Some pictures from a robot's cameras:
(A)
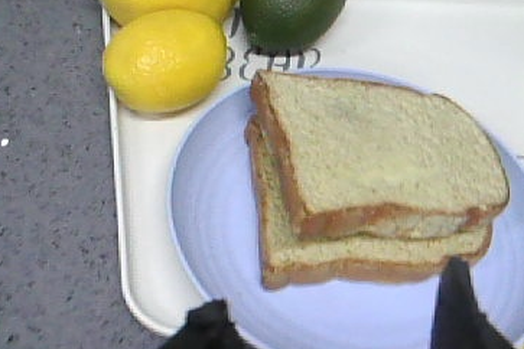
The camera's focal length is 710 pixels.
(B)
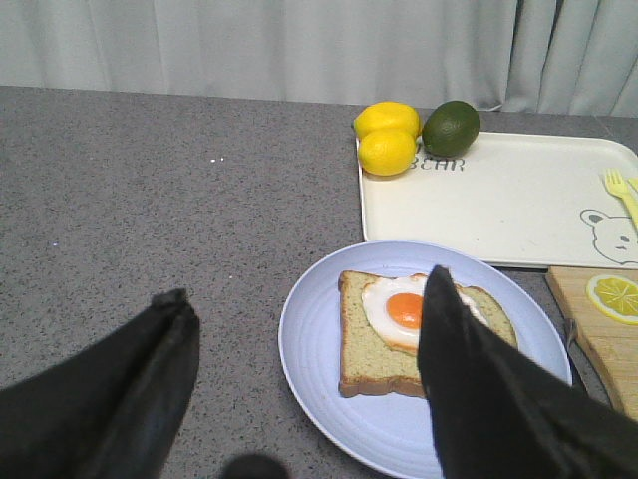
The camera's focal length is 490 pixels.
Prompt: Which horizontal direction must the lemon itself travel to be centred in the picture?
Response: left

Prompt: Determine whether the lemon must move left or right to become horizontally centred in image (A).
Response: right

